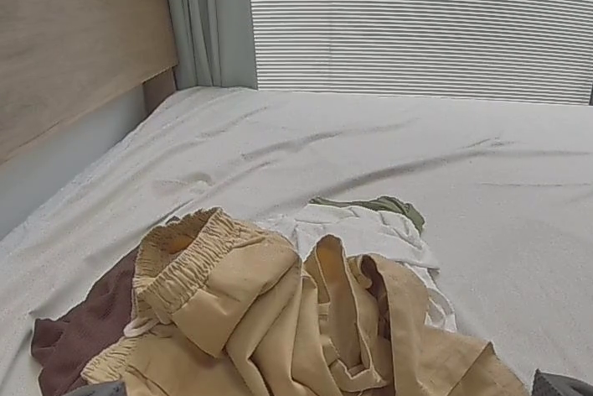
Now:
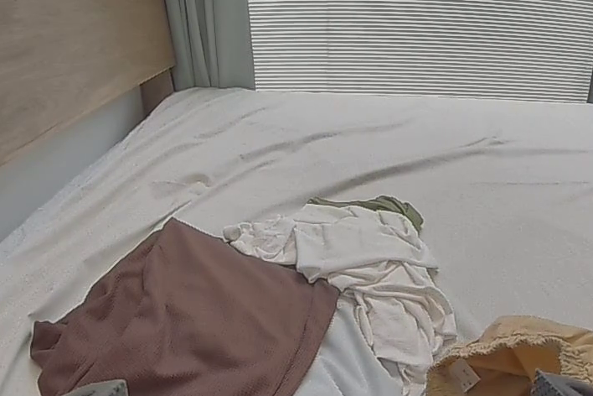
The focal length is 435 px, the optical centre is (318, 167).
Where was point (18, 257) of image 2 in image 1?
[20, 255]
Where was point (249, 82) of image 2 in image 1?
[251, 82]
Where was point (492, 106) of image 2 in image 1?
[494, 108]
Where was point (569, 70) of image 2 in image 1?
[571, 72]
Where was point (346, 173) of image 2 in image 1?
[348, 173]
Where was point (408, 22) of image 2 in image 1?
[410, 23]
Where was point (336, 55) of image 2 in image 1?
[338, 56]
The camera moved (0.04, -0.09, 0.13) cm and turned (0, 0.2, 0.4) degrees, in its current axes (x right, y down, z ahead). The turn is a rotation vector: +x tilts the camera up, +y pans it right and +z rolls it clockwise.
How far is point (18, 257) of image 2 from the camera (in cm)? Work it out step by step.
Match in image 1: (20, 255)
Lens distortion: too large to triangulate
Estimated depth ~ 53.5 cm
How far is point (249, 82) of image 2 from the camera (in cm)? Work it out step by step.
Match in image 1: (251, 82)
Lens distortion: small
Corrected for the turn = (251, 82) rotated by (0, -0.2, -0.4) degrees = (249, 82)
Parallax in x = 249 - 249 = 0 px, too small to triangulate
Estimated depth ~ 144.1 cm
